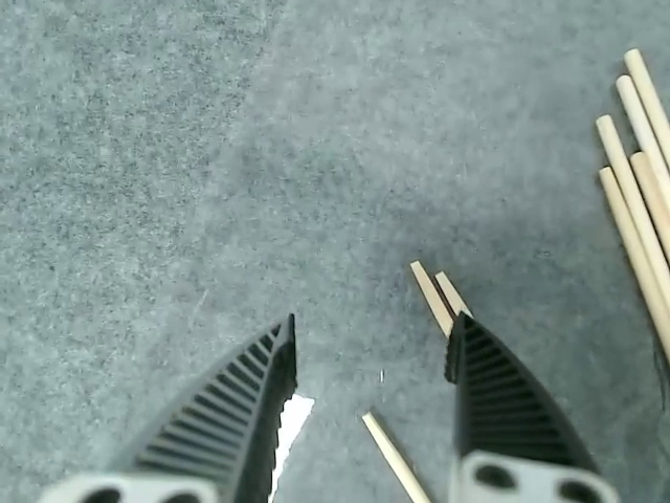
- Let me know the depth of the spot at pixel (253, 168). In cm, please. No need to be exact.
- Around 21 centimetres.
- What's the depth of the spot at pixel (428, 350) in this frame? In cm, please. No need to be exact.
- Around 20 centimetres.
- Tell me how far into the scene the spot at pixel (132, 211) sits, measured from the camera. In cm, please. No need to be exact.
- Around 22 centimetres.
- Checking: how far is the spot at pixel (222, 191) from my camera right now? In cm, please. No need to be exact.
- Around 21 centimetres.
